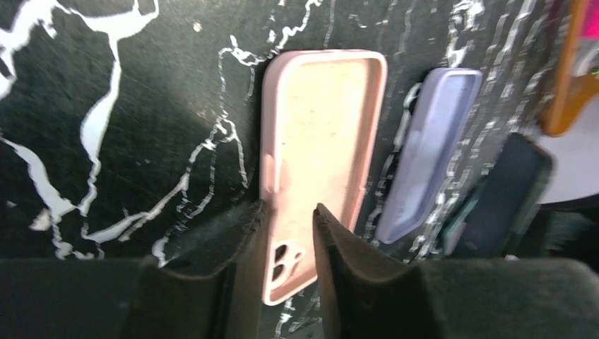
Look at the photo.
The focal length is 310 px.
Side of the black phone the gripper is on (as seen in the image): left
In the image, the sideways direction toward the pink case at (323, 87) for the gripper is right.
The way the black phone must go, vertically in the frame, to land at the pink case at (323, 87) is up.
